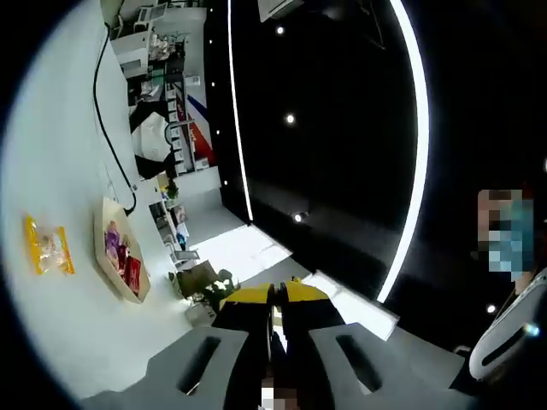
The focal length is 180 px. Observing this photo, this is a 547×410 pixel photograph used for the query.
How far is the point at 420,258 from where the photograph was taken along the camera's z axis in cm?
161.8

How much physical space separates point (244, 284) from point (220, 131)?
159.97 inches

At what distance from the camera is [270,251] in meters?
3.657

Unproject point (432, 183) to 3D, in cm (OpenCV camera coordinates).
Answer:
(161.6, -21.1, 136.2)

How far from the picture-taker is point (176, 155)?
13.390ft

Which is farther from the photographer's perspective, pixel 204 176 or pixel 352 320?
pixel 204 176

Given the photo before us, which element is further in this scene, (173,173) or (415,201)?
(173,173)

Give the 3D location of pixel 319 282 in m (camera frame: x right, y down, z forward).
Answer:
(0.680, 1.316, 2.731)

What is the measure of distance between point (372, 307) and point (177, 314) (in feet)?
8.662

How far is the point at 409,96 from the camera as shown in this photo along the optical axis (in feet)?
4.021

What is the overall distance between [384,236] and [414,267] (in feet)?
2.098

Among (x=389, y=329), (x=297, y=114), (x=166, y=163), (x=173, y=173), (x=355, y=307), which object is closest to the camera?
(x=166, y=163)

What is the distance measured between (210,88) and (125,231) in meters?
5.457

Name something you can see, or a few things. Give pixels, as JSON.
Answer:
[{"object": "yellow wrapped snack packet", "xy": [48, 245]}]

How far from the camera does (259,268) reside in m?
3.194

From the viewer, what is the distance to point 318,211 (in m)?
2.847

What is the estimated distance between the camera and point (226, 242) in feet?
13.080

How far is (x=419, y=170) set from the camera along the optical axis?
1128 mm
